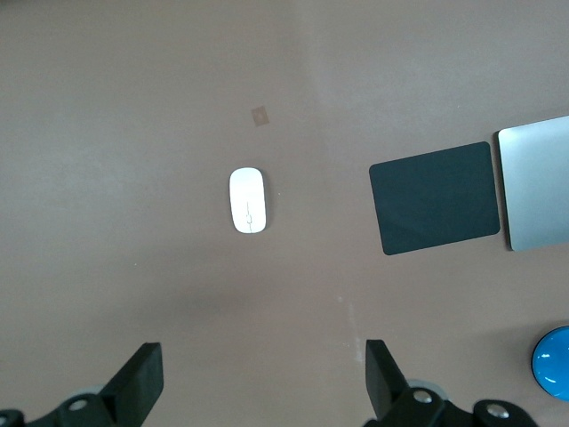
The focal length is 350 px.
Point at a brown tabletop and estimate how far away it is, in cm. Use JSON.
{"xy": [116, 116], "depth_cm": 59.1}
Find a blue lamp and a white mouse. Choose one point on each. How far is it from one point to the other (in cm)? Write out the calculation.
Blue lamp: pixel (553, 363), depth ≈ 60.9 cm
White mouse: pixel (247, 200), depth ≈ 59.3 cm
Gap across the image ≈ 61.4 cm
Depth gap = 60.9 − 59.3 = 1.6 cm
Straight-line distance = √(gap across the image² + depth gap²) = √(61.4² + 1.6²) = 61.4 cm
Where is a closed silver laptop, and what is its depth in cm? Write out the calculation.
Position in the image: (535, 182)
Opposite edges: (532, 123), (546, 245)
Size in the image = √((546 − 532)² + (245 − 123)²) = 123 px
Real size ≈ 21.3 cm
Depth = focal length × real size ÷ size in the image = 350 × 21.3 ÷ 123 = 60.6 cm
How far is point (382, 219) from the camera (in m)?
0.604
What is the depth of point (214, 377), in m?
0.653
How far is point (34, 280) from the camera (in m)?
0.636
